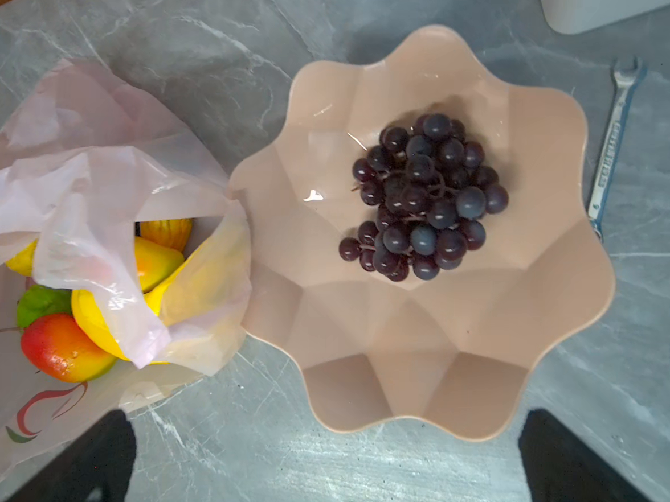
Side of the green-to-orange oblong fruit at (57, 348) the gripper is on (as seen in the image): right
Decreasing the gripper's distance from the bowl at (430, 350) requires a lateral move to the right.
